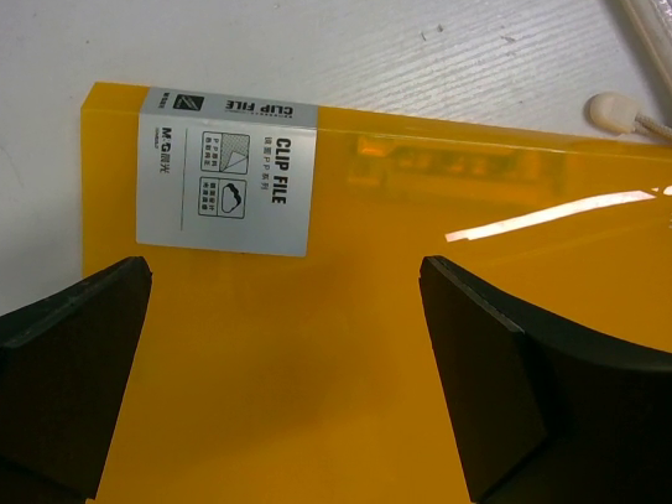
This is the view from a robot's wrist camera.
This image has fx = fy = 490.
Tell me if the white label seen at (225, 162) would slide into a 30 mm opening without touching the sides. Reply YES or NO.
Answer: NO
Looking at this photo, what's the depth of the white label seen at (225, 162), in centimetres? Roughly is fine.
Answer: I'd estimate 19 cm.
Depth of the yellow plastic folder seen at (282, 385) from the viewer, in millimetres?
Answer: That's 216 mm.
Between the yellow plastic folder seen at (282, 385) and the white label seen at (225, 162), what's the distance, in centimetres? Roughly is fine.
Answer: 10 cm
